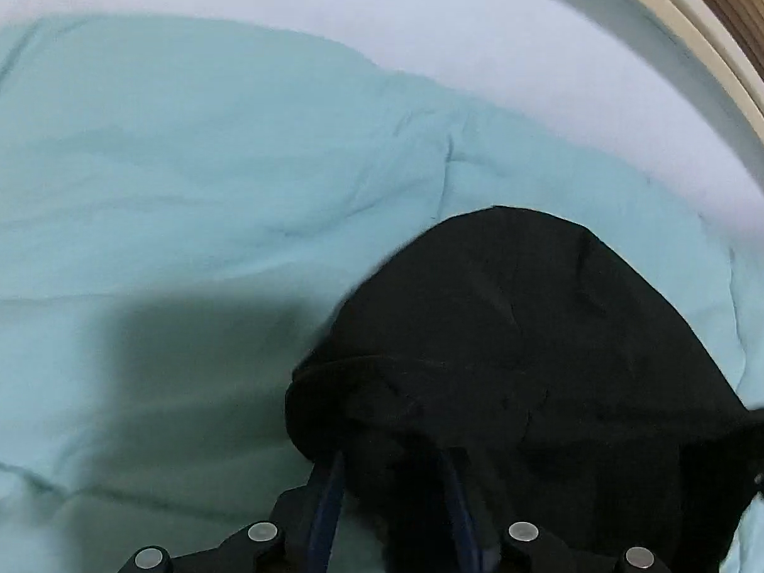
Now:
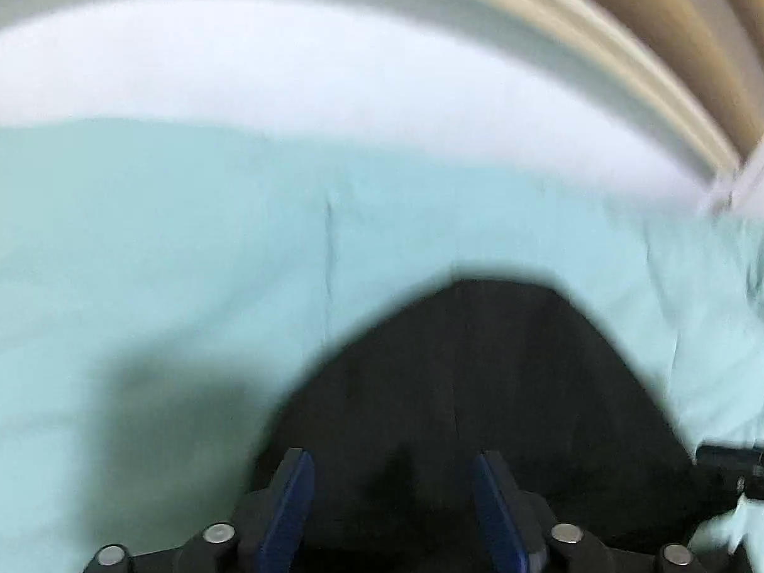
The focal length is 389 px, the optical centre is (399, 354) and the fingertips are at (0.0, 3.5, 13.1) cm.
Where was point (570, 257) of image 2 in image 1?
[665, 258]
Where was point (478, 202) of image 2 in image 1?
[595, 180]
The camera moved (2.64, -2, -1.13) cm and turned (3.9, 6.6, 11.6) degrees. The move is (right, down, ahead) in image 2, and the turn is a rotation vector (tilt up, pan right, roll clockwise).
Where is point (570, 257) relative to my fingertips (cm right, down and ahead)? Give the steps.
In image 1: (665, 258)
Lens distortion: too large to triangulate
Depth by eye ≈ 29.9 cm
Right of the camera ≈ 14.5 cm
Down from the camera ≈ -8.2 cm
Offset = (right, down, depth) - fingertips = (14.5, -8.2, 29.9) - (0.0, 3.5, 13.1) = (14.5, -11.7, 16.8) cm
Between the fingers? no
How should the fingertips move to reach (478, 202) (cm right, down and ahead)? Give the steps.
In image 1: (595, 180)
Lens distortion: too large to triangulate
Depth by eye ≈ 28.0 cm
Right of the camera ≈ 6.1 cm
Down from the camera ≈ -11.7 cm
Offset = (right, down, depth) - fingertips = (6.1, -11.7, 28.0) - (0.0, 3.5, 13.1) = (6.1, -15.2, 14.9) cm
Between the fingers? no
